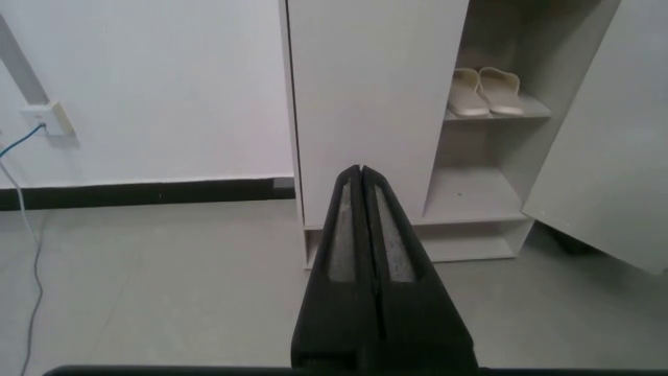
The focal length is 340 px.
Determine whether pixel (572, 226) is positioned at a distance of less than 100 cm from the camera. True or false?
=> True.
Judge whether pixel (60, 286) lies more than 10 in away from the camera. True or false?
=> True.
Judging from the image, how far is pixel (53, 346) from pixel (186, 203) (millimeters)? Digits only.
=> 395
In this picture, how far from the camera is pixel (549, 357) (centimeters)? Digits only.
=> 62.1
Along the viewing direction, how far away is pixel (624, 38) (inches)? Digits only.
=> 18.4
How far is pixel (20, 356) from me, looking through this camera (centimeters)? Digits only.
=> 62.8
